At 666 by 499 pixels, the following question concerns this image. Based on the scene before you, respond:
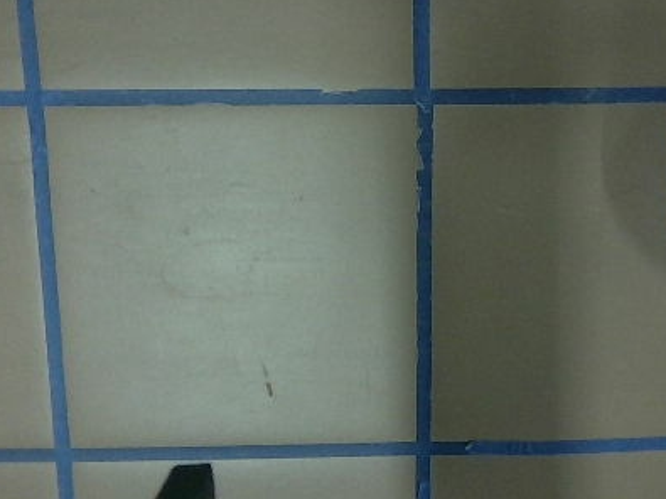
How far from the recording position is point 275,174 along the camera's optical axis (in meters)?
0.497

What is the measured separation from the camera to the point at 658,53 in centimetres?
47.0

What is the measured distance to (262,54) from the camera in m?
0.479

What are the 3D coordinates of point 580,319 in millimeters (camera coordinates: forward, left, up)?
(513, -164, -47)

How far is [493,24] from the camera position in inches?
18.49

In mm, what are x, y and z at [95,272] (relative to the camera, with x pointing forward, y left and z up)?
(516, 152, -14)

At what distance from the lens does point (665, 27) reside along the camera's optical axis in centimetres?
46.6

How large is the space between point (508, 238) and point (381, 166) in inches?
3.74

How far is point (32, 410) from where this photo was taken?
1.774 ft

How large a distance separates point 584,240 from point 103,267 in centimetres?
31.1

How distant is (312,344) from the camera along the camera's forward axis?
52.3 cm

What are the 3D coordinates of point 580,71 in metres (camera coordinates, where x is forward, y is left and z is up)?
(0.474, -0.155, 0.111)

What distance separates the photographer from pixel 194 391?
0.534 m

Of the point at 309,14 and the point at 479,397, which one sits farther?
the point at 479,397

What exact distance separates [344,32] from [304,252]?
0.464 feet

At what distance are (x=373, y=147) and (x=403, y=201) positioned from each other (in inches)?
1.57

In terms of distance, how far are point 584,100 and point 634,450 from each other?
0.244m

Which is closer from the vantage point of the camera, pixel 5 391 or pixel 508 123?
pixel 508 123

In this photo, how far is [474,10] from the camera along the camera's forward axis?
468 mm

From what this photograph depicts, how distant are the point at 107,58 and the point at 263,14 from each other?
100 mm

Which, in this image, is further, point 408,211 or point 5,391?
point 5,391
